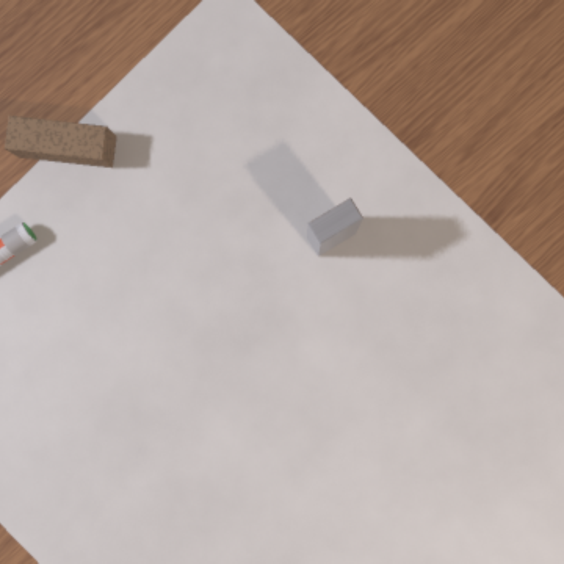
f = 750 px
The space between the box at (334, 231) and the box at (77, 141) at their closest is 12.8 cm.
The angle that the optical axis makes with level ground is 86°.
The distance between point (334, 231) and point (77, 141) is 16.7 cm.
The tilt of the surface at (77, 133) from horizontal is 0°.
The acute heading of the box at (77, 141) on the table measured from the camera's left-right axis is 6°.
